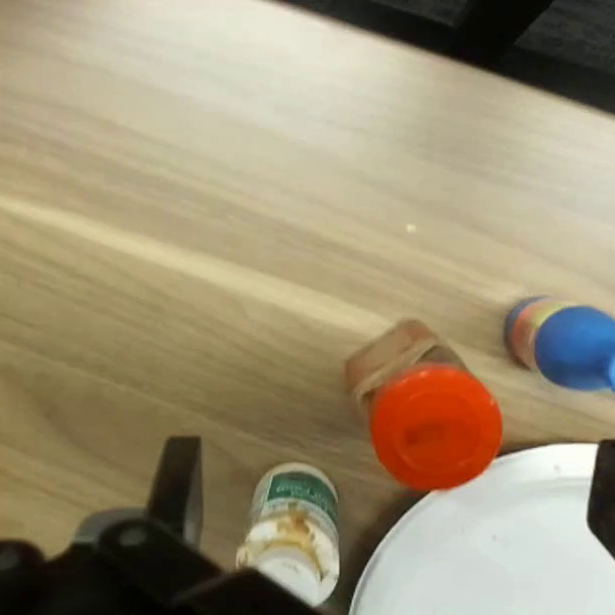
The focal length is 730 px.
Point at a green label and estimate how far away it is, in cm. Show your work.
Pixel: (300, 486)
Endpoints: (271, 481), (336, 504)
Apparent size = √((336 − 271)² + (504 − 481)²) = 69 px
Physical size ≈ 3.2 cm
Distance from the camera = focal length × physical size ÷ apparent size = 730 × 3.2 ÷ 69 = 33.9 cm
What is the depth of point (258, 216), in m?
0.34
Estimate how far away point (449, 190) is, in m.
0.34
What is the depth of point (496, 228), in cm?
33.6
